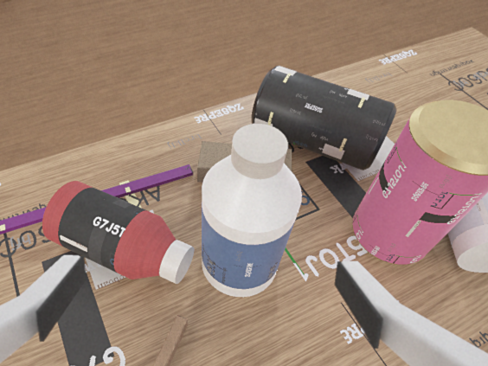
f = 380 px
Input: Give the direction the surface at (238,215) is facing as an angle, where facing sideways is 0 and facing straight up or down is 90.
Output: 34°.
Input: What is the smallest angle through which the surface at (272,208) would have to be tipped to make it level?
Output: 56°.
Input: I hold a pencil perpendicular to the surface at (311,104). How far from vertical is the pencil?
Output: 36°.
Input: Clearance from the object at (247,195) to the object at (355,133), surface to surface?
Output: 9.9 centimetres.
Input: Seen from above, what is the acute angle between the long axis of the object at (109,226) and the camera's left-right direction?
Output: 23°.
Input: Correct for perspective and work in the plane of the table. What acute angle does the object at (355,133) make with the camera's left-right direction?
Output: 25°.
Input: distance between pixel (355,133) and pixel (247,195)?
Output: 17.1 centimetres.
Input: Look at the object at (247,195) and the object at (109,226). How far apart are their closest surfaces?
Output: 0.6 centimetres.
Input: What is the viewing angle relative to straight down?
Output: 40°.
